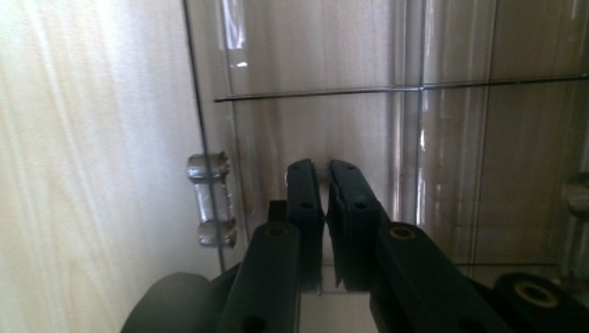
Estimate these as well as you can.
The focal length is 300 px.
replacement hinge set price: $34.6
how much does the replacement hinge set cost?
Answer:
the replacement hinge set costs $34.6.
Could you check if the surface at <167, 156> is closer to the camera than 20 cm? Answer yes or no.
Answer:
Yes
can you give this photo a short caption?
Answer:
gripper reaching toward clear panels
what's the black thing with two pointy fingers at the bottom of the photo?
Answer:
a gripper
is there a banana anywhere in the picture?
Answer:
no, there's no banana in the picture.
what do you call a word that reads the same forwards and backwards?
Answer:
a word like that is called a palindrome.
